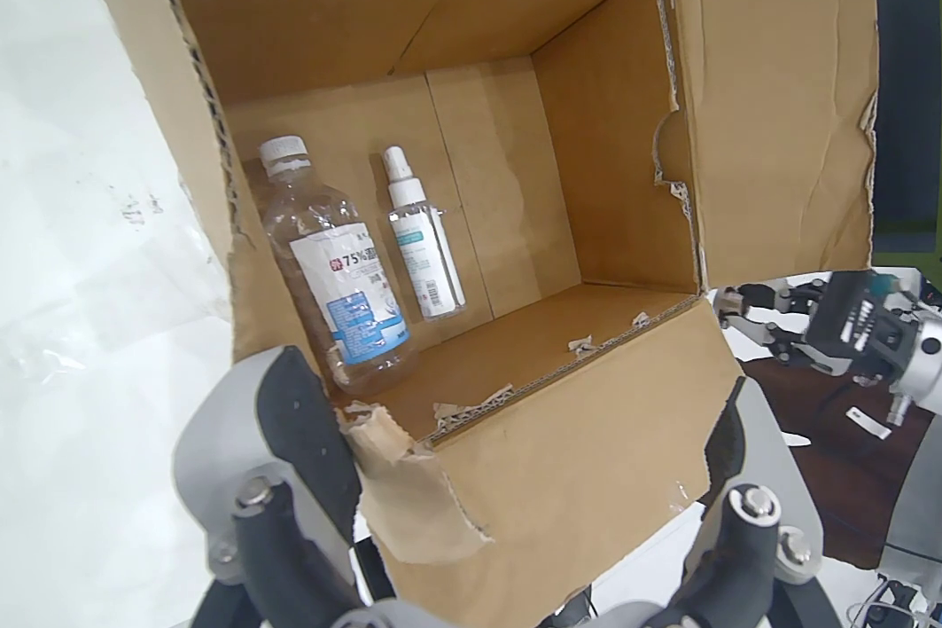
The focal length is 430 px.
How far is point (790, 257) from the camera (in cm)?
32.2
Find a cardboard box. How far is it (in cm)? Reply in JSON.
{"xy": [624, 130], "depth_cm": 33.8}
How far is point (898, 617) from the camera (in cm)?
345.8
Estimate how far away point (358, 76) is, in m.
0.301
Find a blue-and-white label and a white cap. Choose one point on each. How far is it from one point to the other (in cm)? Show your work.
Blue-and-white label: at (340, 263), depth ≈ 27.9 cm
White cap: at (407, 192), depth ≈ 32.4 cm
Difference across the image ≈ 7.3 cm
Depth difference = 32.4 - 27.9 = 4.5 cm
Distance = √(difference across the image² + depth difference²) = √(7.3² + 4.5²) = 8.6 cm
